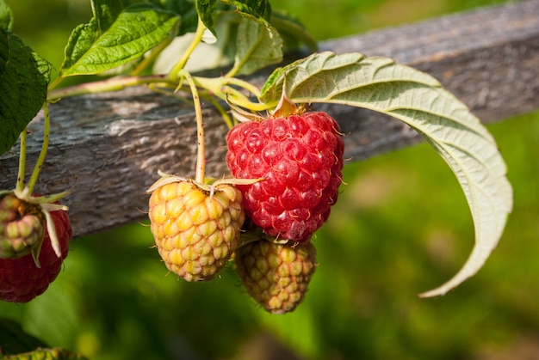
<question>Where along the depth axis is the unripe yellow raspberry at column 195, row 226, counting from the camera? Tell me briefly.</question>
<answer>Depth: 174mm.</answer>
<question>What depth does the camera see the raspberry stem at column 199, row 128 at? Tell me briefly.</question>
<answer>Roughly 183mm from the viewpoint.</answer>
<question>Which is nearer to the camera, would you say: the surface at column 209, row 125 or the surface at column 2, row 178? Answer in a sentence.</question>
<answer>The surface at column 2, row 178 is closer.</answer>
